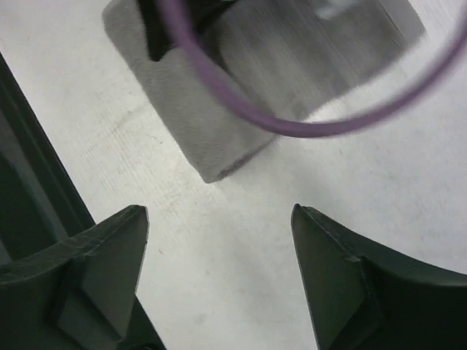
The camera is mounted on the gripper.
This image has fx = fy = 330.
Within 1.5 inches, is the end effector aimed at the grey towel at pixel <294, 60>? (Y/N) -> N
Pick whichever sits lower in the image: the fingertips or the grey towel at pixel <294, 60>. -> the fingertips
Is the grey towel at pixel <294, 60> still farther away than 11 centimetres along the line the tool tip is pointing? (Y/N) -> Y
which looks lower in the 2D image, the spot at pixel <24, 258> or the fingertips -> the spot at pixel <24, 258>
